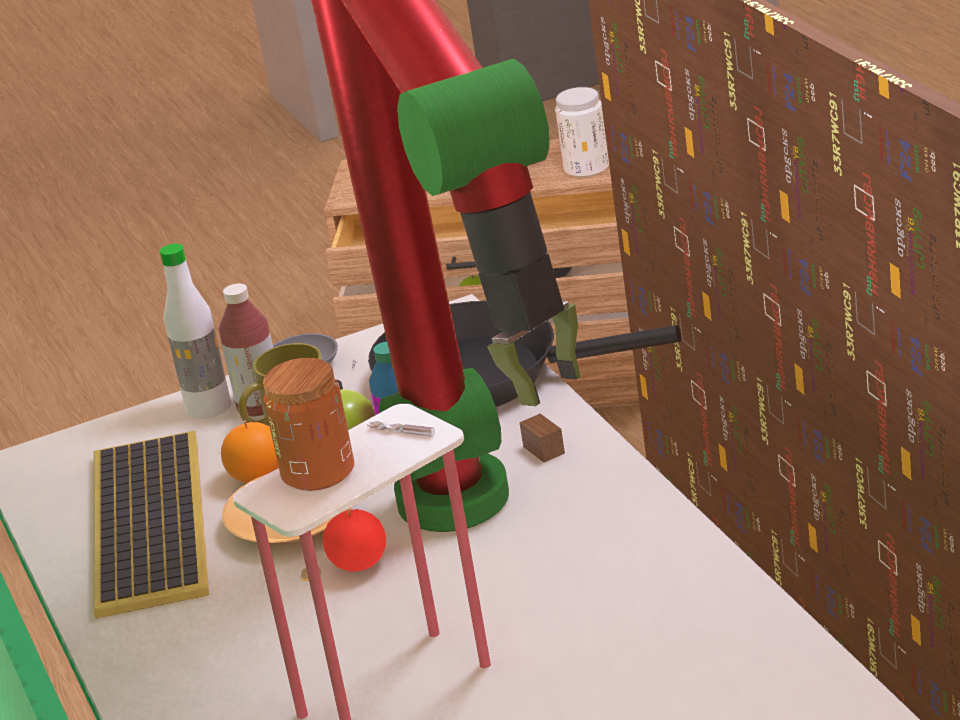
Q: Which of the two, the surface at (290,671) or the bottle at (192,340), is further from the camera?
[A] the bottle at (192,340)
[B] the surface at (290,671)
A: A
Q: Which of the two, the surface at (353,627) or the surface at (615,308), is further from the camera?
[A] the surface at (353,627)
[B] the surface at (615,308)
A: B
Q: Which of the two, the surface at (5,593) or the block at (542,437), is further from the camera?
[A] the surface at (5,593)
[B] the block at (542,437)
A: B
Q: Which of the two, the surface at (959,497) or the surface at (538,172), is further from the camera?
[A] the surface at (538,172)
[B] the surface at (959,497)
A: A
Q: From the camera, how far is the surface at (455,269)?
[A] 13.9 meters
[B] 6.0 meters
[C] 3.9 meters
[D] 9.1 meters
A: C
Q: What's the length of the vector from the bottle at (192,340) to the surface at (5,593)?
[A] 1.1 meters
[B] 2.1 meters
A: A
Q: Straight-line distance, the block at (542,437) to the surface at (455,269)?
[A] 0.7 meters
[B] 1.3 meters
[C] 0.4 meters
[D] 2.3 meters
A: B
